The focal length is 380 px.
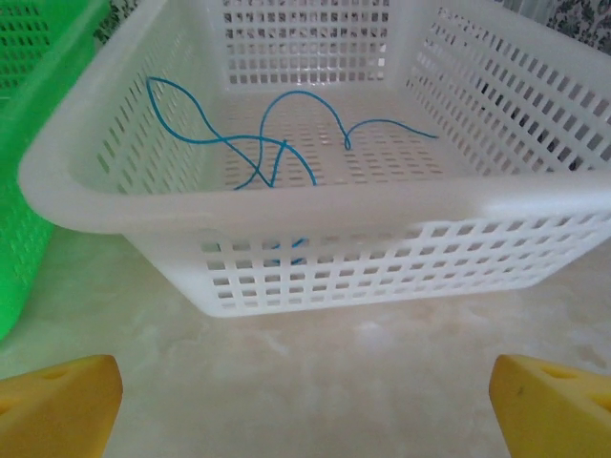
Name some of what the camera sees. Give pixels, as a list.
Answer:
- thin blue cord (239,140)

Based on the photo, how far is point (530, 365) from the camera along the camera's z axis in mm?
82

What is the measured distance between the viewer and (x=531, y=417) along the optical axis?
80 millimetres

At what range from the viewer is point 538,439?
0.077 metres

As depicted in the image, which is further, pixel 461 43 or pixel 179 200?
pixel 461 43

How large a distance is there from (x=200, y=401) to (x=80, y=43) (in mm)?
229

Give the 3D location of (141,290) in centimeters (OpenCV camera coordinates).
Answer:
(-9.2, 3.2, 20.9)

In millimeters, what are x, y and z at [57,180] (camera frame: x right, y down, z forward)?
(-71, -15, 107)

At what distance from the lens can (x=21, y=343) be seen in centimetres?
18.4

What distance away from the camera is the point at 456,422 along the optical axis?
161 millimetres

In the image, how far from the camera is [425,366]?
0.180 metres

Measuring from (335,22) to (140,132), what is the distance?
0.891ft

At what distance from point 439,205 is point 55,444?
0.103m

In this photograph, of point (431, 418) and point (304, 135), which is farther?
point (304, 135)

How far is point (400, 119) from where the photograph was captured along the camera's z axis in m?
0.362

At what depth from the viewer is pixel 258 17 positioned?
14.14 inches

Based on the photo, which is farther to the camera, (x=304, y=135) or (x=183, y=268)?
(x=304, y=135)

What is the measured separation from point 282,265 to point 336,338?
0.068 metres
